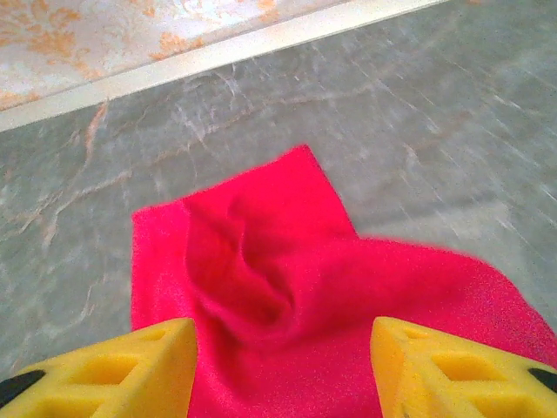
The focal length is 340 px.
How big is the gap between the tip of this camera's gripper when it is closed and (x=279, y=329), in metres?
0.079

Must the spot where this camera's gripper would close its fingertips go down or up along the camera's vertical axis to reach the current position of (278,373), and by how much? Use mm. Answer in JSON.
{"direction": "down", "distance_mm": 47}

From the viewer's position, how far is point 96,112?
0.231 metres

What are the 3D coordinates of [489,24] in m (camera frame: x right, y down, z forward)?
(0.115, -0.101, 0.187)

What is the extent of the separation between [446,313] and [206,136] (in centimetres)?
16.4

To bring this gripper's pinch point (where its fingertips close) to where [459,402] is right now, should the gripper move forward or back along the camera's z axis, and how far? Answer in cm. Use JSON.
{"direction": "back", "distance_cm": 3.9}

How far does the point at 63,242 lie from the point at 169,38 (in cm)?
15.0

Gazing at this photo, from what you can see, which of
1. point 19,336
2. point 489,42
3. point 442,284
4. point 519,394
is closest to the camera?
point 519,394

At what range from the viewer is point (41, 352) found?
20.3 cm

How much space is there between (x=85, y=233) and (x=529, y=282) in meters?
0.247

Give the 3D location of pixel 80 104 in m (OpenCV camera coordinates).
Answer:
(-0.142, -0.072, 0.237)

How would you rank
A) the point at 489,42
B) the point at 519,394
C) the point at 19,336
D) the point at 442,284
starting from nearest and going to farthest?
the point at 519,394, the point at 442,284, the point at 489,42, the point at 19,336

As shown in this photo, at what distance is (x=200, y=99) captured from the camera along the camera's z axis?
216mm

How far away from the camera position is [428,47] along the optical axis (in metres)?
0.192

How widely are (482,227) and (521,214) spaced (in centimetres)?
1.9

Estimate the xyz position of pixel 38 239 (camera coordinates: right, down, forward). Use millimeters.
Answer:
(-159, 21, 220)

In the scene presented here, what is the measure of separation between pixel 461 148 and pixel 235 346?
0.156 metres

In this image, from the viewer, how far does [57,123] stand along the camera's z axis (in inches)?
9.31

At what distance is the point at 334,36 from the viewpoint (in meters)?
0.205

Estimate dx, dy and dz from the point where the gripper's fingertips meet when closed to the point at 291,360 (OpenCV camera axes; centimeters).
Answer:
(0.4, 4.1, 7.4)

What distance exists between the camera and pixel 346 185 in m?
0.185

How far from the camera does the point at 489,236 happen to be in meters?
0.166

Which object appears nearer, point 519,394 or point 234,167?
point 519,394

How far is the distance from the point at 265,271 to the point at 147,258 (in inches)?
2.88

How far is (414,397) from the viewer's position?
6.6 cm
